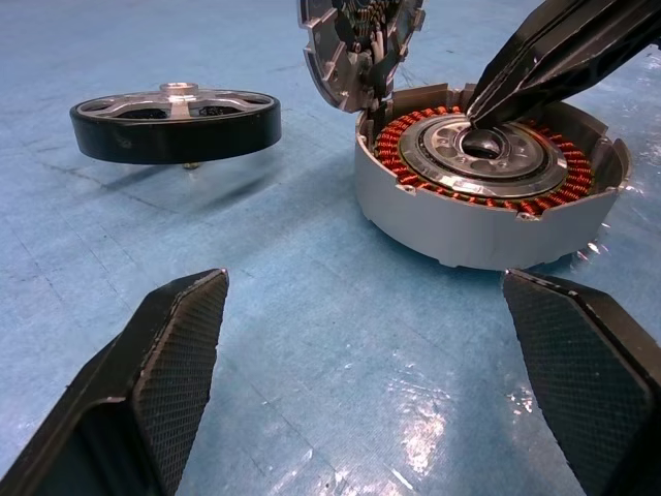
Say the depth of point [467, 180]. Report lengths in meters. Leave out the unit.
0.133

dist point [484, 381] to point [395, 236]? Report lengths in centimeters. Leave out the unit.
5.3

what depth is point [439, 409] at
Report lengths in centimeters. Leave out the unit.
10.4

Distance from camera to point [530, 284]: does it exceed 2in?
yes

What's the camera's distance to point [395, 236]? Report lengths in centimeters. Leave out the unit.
13.6

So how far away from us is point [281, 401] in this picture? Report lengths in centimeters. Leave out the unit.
10.5

